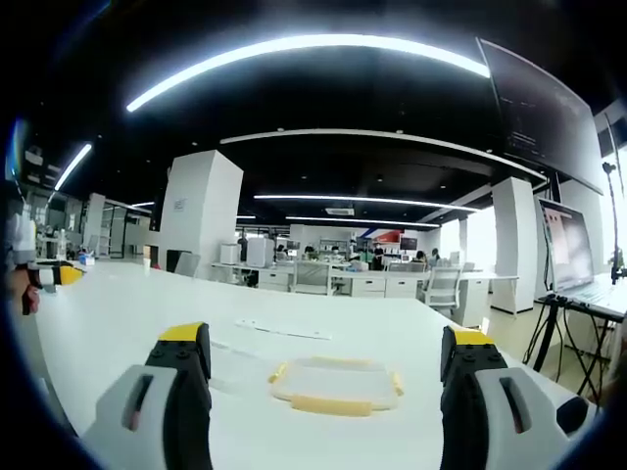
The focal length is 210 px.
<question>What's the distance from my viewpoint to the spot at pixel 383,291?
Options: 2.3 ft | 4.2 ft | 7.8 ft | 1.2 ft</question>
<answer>7.8 ft</answer>
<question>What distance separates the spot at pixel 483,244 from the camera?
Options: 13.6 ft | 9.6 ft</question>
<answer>13.6 ft</answer>
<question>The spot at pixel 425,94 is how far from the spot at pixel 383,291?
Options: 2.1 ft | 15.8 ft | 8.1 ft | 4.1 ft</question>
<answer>8.1 ft</answer>
